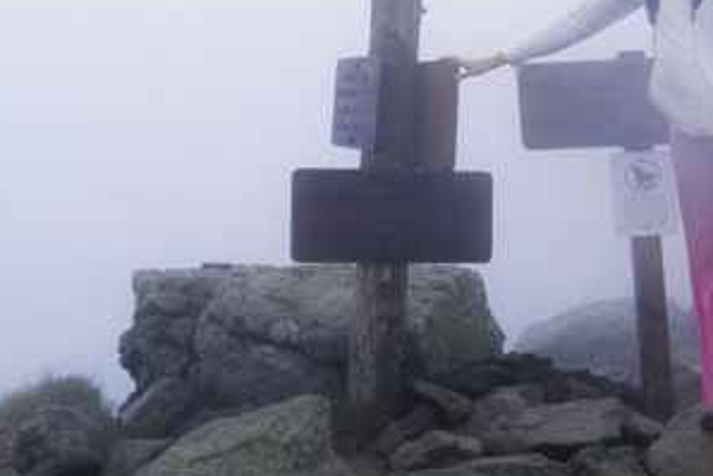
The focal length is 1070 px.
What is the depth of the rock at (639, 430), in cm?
654.7
